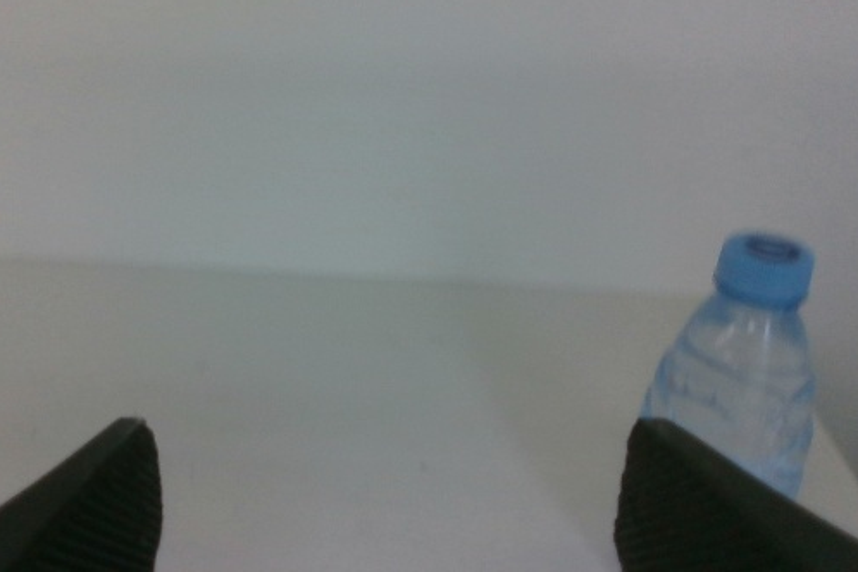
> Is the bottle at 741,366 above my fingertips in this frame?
Yes.
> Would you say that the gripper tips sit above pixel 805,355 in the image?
No.
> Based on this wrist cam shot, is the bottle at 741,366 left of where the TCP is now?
No.
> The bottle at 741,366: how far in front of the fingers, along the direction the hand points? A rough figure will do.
Estimated 16 centimetres.
